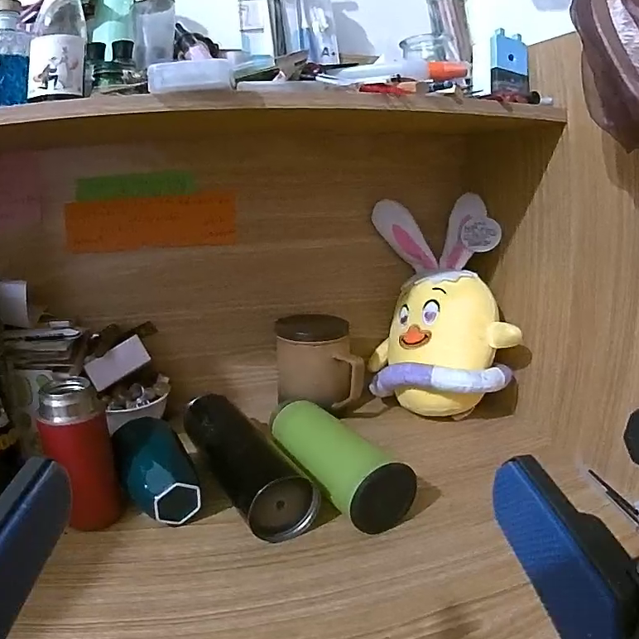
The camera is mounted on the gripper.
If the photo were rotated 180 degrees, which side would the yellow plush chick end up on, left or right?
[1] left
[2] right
[1]
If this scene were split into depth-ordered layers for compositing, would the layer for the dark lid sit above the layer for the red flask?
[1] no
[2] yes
[1]
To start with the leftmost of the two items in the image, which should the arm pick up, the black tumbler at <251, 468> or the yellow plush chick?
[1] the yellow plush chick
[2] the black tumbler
[2]
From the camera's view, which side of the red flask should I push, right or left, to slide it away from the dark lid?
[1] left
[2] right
[2]
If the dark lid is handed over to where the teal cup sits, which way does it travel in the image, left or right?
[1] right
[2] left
[2]
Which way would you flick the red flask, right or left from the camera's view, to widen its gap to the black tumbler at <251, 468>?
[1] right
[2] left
[2]
